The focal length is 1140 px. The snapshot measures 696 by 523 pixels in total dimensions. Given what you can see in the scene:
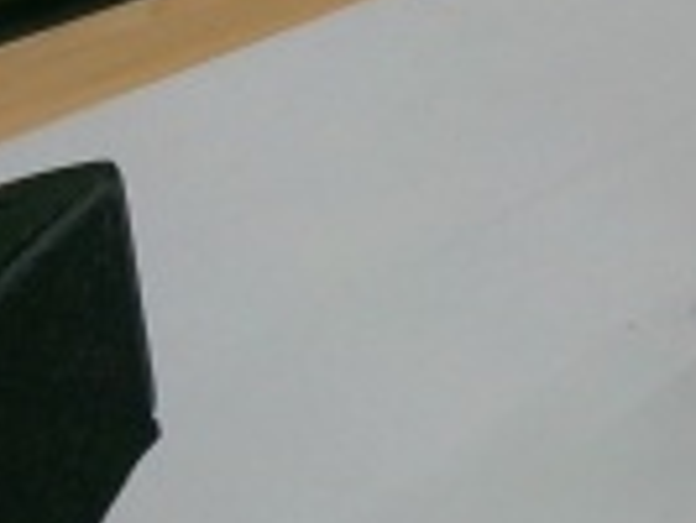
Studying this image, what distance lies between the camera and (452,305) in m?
0.333

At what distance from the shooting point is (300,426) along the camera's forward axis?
307 mm

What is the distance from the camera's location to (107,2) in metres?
1.941

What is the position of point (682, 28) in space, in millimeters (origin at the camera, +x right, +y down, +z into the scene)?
(133, -93, 436)

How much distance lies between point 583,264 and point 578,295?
1.3 centimetres

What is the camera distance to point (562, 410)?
29.8 cm

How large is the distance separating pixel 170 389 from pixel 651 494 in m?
0.134

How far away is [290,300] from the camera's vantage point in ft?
1.129

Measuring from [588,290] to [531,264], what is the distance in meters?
0.021

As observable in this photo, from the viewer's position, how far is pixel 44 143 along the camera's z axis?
42.4 cm

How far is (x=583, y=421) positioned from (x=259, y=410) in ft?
0.284

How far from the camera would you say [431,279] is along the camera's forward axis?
13.53 inches

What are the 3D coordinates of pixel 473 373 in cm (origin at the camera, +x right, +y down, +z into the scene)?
(3.5, 3.1, 31.2)

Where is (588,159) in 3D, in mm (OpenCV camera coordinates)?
(82, -35, 379)

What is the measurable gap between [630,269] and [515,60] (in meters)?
0.127

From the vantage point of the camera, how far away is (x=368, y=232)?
0.363 m

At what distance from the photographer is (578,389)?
0.991 ft
